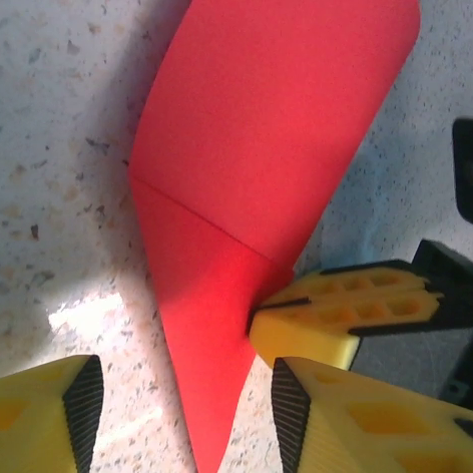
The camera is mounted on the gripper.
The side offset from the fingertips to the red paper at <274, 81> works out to 2.7 cm right.
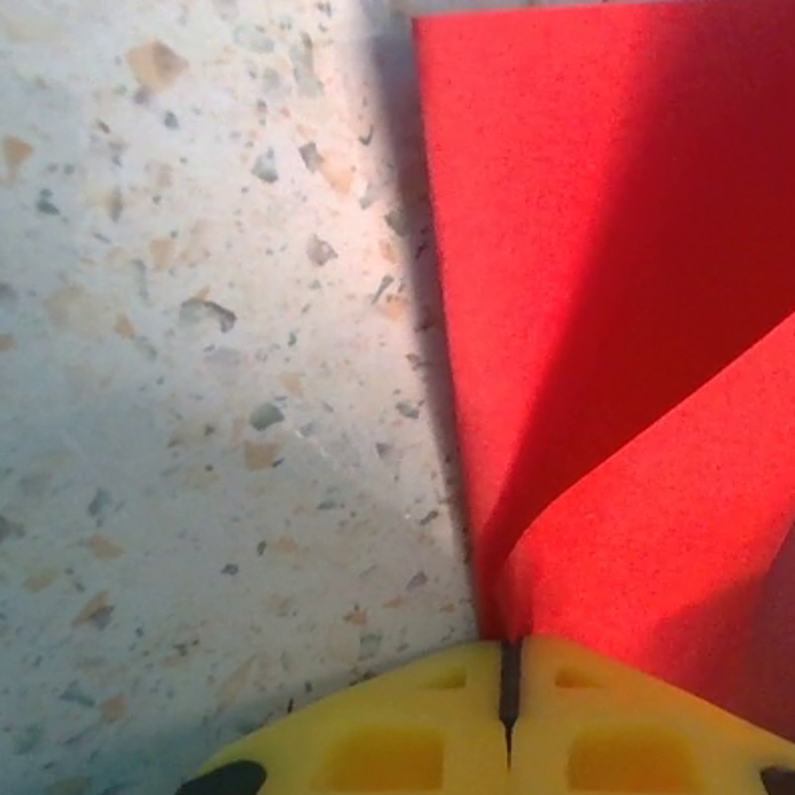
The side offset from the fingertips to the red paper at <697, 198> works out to 2.2 cm right.
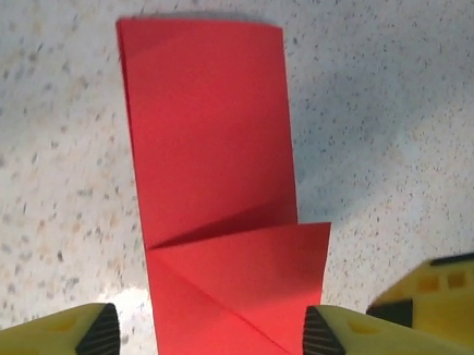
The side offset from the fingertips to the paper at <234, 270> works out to 1.2 cm right.
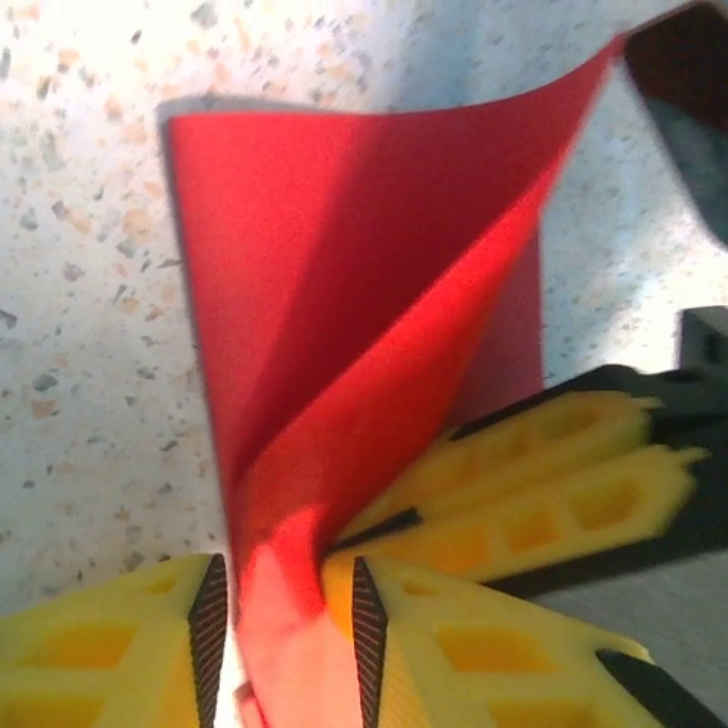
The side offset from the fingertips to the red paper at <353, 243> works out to 1.1 cm right.
